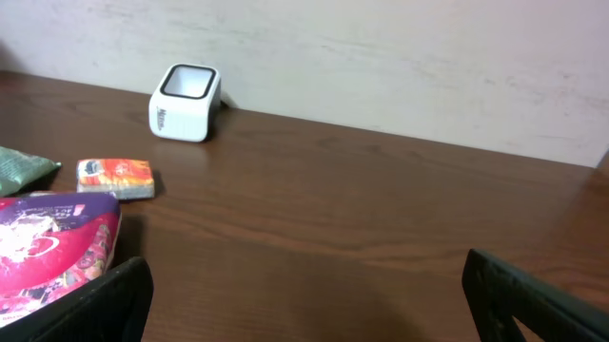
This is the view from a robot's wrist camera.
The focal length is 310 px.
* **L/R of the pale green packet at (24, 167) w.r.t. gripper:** left
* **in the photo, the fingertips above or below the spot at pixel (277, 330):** above
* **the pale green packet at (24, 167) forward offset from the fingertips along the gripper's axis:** 22.0cm
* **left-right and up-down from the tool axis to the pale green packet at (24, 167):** left 29.4cm and down 6.1cm
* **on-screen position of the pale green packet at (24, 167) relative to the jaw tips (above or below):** above
